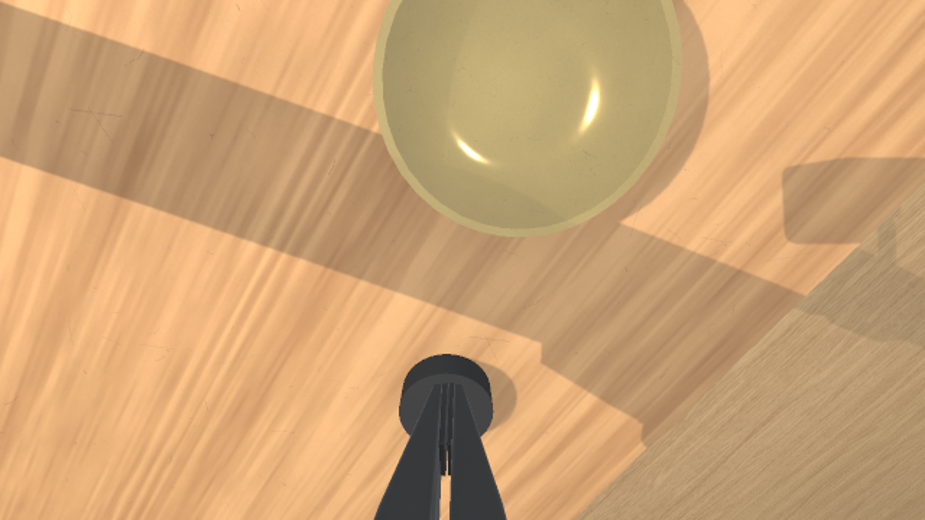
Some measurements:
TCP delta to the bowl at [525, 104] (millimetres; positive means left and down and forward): [-28, -92, 50]
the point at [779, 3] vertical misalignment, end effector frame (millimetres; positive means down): -126
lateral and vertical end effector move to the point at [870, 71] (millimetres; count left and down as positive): [-158, -104]
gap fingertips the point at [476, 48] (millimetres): 122
